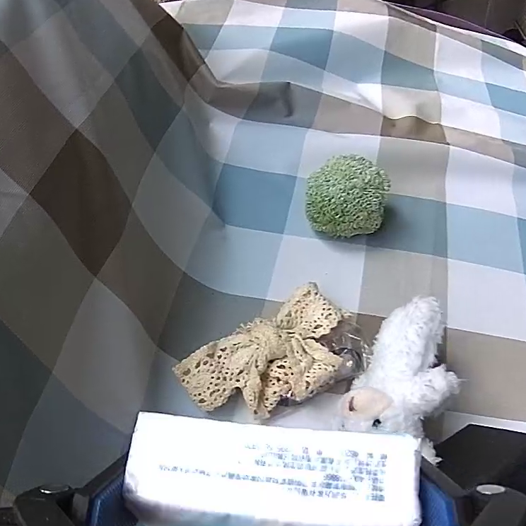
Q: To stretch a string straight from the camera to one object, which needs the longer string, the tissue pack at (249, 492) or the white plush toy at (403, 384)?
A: the white plush toy
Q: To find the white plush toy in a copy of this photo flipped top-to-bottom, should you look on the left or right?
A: right
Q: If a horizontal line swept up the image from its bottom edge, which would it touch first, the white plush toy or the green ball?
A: the white plush toy
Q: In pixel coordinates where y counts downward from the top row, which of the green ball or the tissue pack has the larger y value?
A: the tissue pack
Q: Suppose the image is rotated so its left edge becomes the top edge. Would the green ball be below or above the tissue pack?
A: below
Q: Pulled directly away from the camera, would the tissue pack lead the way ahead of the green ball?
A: no
